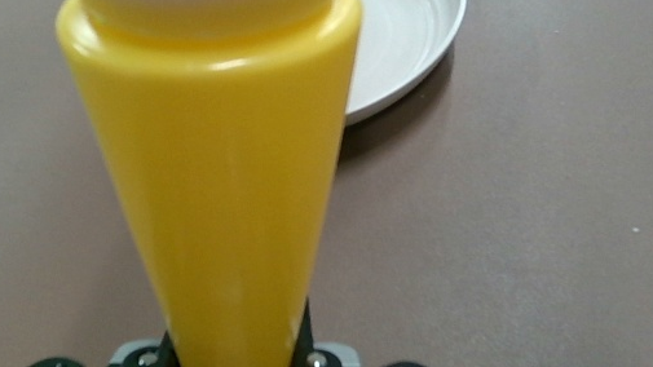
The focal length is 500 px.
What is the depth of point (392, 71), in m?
0.26
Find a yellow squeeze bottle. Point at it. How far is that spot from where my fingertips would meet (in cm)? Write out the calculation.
Where the fingertips would meet: at (248, 323), depth ≈ 16.4 cm
Yellow squeeze bottle: at (207, 26), depth ≈ 6.4 cm
Forward = object depth − fingertip depth = 6.4 − 16.4 = -10.0 cm
Right of the fingertips ≈ 0.1 cm
Down from the fingertips ≈ -7.4 cm
Distance = √(forward² + right² + down²) = √((-10.0)² + 0.1² + (-7.4)²) = 12.4 cm
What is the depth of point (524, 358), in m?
0.17
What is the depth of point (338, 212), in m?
0.22
